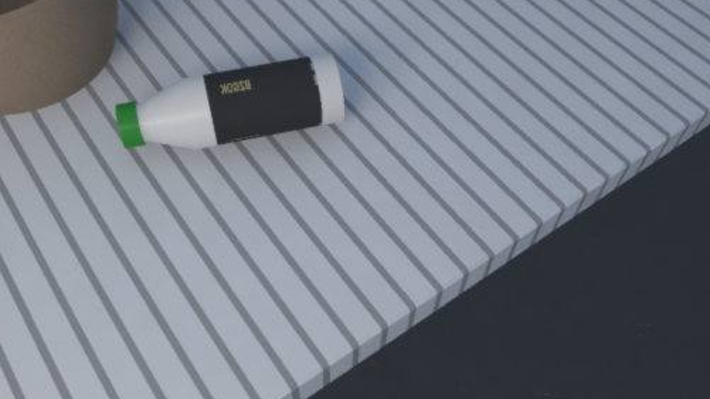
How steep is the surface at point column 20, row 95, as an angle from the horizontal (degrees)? about 75°
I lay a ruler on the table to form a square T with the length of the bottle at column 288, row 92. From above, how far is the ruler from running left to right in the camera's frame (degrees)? about 73°
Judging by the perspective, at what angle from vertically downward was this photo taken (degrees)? about 35°
